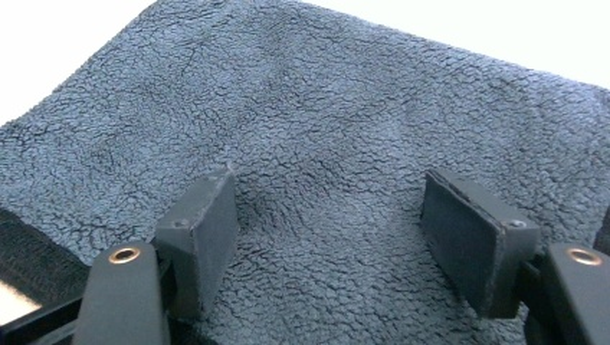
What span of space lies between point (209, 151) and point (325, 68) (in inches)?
2.30

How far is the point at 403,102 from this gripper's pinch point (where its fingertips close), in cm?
4.3

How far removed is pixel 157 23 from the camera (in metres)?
0.149

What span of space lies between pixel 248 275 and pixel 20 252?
6.8 cm

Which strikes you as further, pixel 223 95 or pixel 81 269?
pixel 223 95

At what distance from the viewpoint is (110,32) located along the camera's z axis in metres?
0.171

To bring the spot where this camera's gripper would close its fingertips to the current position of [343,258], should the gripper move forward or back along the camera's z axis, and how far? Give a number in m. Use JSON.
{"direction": "back", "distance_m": 0.023}

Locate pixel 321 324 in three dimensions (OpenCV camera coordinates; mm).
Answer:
(4, 39, 81)

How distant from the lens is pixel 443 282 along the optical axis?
85 millimetres

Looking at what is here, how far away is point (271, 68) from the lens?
0.419 feet

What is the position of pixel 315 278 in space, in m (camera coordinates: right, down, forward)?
(0.003, 0.029, 0.086)

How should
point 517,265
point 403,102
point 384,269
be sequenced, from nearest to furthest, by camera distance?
point 517,265, point 384,269, point 403,102

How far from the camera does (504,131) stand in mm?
107

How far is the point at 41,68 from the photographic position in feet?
0.510

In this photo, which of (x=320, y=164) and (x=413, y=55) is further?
(x=413, y=55)

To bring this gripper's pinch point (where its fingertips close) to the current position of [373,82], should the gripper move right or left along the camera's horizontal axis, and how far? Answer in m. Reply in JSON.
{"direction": "right", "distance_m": 0.018}

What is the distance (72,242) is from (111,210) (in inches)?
0.52

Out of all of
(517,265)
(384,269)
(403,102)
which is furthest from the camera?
(403,102)

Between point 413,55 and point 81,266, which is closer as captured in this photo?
point 81,266

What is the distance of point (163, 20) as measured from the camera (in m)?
0.150

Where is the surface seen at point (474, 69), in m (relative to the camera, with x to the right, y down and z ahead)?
(0.067, -0.041, 0.123)

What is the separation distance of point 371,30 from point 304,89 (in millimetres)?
48

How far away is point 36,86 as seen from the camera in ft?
0.487

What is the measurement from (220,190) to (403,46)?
0.102m

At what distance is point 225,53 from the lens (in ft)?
0.439

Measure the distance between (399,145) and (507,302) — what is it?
54 millimetres

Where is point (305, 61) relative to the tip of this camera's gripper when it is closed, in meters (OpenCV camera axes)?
(-0.008, -0.053, 0.017)
